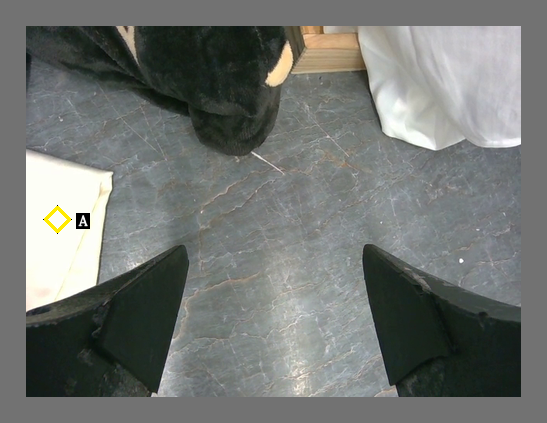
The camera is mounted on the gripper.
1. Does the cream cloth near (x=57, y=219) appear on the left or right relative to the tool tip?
left
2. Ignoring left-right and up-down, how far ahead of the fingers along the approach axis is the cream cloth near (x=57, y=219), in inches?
3.5
